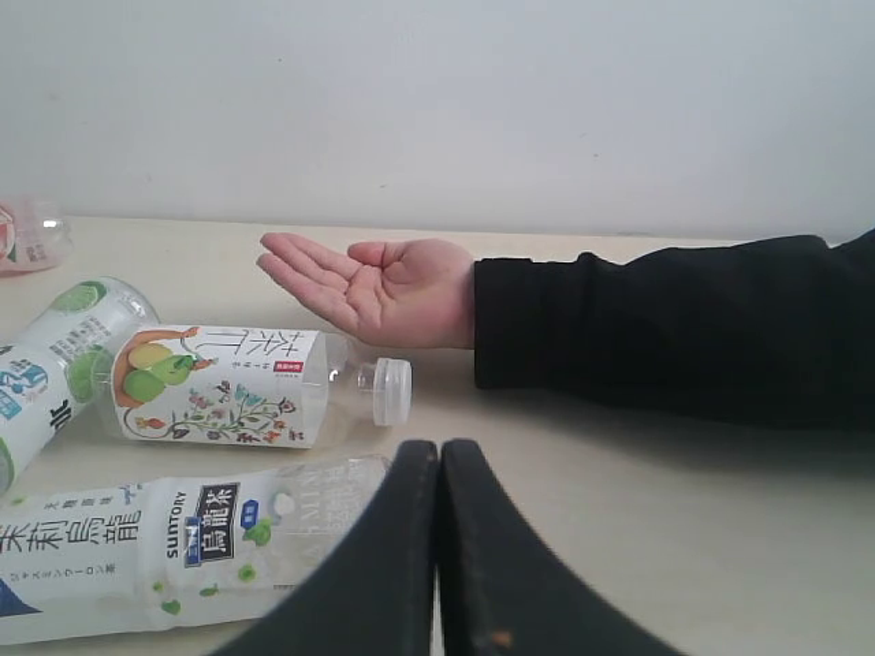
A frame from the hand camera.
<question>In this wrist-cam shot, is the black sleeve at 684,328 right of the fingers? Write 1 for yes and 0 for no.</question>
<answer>1</answer>
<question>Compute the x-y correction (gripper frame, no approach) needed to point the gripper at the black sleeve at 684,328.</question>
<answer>13.3cm to the right, 6.5cm down</answer>
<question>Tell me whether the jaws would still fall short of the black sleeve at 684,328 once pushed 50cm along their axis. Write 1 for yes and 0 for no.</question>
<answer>0</answer>
